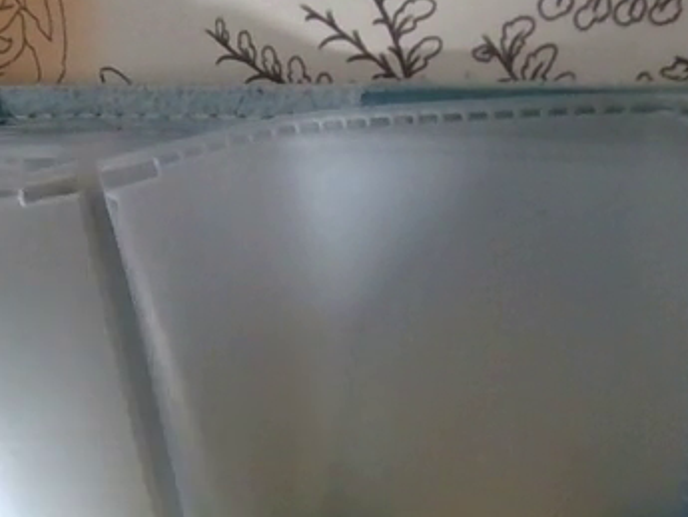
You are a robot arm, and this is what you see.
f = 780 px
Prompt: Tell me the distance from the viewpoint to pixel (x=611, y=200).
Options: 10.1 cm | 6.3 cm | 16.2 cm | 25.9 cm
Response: 6.3 cm

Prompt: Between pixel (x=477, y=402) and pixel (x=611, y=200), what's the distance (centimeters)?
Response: 2.3 cm.

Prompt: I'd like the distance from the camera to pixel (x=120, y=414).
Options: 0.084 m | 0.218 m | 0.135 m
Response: 0.084 m

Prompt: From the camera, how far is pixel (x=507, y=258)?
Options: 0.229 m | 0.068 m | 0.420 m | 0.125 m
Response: 0.068 m

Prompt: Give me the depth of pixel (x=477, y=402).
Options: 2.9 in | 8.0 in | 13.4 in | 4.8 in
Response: 2.9 in

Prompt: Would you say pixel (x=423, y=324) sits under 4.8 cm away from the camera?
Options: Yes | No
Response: No

